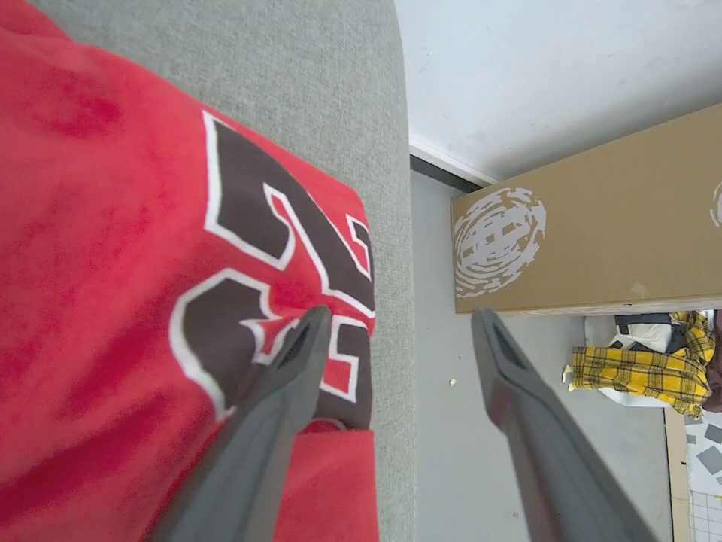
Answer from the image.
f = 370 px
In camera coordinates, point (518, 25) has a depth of 0.388 metres.
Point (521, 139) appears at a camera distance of 0.591 metres.
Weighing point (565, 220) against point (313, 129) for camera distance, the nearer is point (313, 129).
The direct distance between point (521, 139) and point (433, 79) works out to 0.206 metres.
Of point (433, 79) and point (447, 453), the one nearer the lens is point (433, 79).
